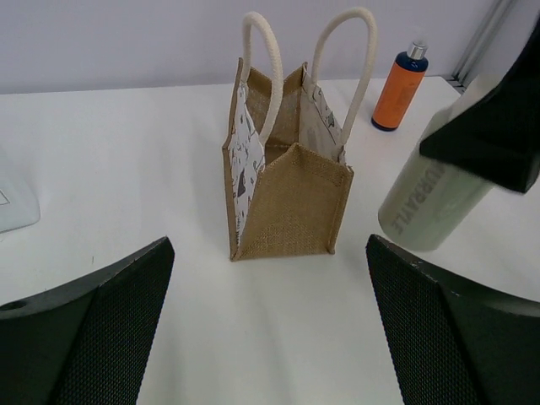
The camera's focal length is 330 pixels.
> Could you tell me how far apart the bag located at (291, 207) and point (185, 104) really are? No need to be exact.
About 345 mm.
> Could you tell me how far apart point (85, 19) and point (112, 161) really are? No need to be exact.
About 251 mm.
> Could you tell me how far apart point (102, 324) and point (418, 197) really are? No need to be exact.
About 264 mm.
